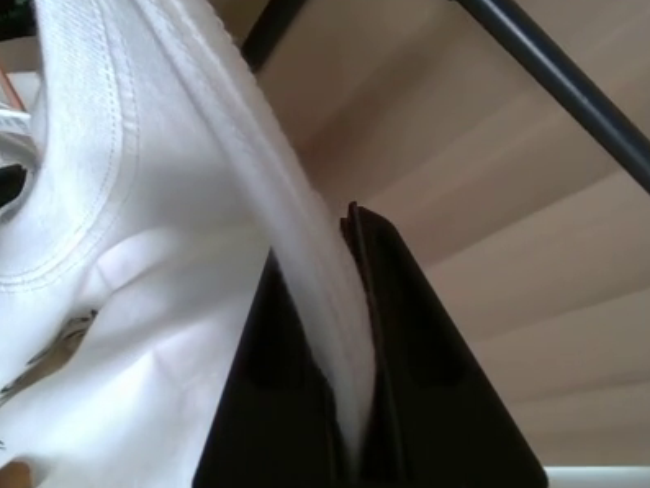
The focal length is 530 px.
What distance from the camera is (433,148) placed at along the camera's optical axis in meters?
0.725

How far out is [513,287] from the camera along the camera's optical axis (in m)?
0.850

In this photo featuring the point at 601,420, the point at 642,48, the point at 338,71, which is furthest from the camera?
the point at 601,420

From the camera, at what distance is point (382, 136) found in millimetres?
747

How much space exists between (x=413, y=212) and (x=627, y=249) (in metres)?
0.288

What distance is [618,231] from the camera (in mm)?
695

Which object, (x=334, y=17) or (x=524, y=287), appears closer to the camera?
(x=334, y=17)

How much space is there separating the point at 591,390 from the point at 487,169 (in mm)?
486

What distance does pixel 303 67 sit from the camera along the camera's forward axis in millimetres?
711

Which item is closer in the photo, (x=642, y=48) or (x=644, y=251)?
(x=642, y=48)

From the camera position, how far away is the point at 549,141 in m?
0.647

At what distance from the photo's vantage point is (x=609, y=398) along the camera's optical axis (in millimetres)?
937

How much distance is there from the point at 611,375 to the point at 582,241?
299 mm

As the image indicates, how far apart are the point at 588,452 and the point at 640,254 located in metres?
0.548

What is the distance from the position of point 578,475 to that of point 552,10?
3.154ft

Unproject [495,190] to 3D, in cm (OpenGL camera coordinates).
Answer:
(22.9, 7.2, -73.2)

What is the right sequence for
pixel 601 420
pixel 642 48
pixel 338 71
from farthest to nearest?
pixel 601 420, pixel 338 71, pixel 642 48

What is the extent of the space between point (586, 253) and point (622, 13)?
33.4cm

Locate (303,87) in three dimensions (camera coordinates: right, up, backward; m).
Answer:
(-0.031, 0.217, -0.737)

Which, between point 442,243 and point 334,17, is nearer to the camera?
point 334,17

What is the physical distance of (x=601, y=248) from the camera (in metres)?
0.725

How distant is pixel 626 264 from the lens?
72.8 cm

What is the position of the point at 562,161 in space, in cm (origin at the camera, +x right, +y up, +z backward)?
(28.6, 10.0, -65.8)
